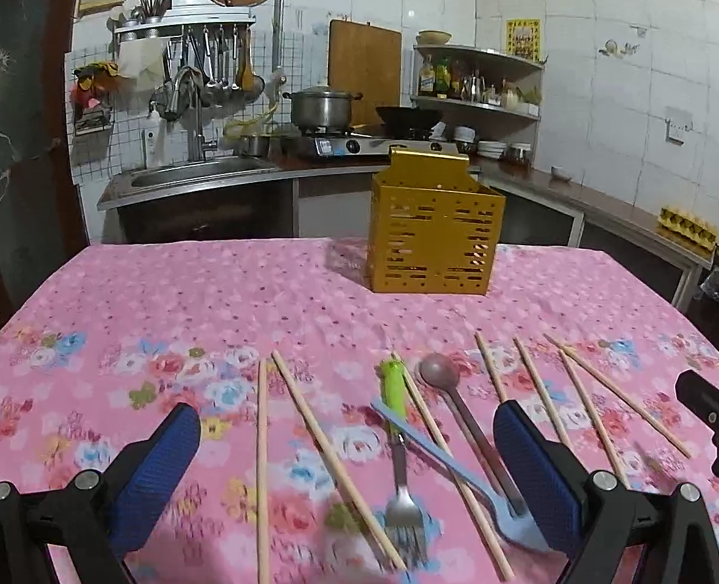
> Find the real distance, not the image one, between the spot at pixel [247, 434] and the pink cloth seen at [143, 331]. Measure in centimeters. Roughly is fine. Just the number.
18
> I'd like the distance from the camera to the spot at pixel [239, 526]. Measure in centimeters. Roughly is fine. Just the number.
17
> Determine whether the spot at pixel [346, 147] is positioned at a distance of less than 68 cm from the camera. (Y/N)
N
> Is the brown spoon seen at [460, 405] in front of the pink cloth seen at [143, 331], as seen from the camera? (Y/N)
Y
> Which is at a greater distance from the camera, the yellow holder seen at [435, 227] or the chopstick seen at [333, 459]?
yellow holder
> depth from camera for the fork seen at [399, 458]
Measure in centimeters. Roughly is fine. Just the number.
22
